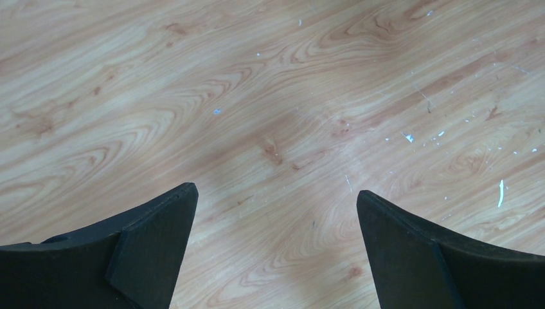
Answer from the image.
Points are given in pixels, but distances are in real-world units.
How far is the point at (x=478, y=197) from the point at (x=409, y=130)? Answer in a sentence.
The distance is about 12.1 cm.
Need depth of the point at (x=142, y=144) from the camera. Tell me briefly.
Roughly 31.2 cm.
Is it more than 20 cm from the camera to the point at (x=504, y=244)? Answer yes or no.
yes
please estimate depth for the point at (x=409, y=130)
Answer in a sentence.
It's 33.7 cm away.
